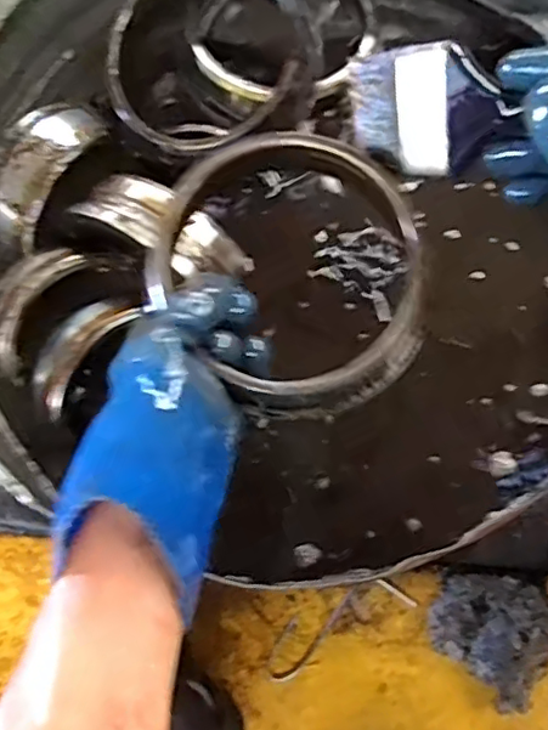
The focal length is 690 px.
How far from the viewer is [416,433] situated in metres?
0.54

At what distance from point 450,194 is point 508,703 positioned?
1.846ft

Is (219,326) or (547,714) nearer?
(219,326)

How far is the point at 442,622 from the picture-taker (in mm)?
792

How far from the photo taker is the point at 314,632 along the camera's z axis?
0.83 metres

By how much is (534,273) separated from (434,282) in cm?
8.1

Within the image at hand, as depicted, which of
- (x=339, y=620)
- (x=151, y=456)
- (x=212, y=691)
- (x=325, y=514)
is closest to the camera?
(x=151, y=456)

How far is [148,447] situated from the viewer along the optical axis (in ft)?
1.10

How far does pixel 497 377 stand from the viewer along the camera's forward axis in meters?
0.55

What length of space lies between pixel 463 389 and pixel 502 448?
0.185ft

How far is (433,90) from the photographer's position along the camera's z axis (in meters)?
0.41

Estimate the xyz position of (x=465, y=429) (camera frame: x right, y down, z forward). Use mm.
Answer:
(152, 52, 539)

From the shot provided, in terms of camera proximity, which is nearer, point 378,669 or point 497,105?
point 497,105

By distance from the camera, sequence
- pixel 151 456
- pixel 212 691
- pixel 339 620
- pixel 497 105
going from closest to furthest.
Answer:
pixel 151 456 < pixel 497 105 < pixel 212 691 < pixel 339 620

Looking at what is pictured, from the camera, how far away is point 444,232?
0.59 m

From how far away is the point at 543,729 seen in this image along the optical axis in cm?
77.4

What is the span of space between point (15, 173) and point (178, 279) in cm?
17.0

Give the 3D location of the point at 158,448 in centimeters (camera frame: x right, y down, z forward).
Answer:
(-5.7, 4.2, 33.9)

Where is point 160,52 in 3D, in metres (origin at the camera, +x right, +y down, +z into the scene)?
(-0.101, -0.278, 0.656)

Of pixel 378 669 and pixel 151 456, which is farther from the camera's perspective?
pixel 378 669

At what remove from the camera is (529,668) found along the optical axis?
2.443ft

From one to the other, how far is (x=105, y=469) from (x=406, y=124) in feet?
0.90

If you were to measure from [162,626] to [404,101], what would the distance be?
33.1cm
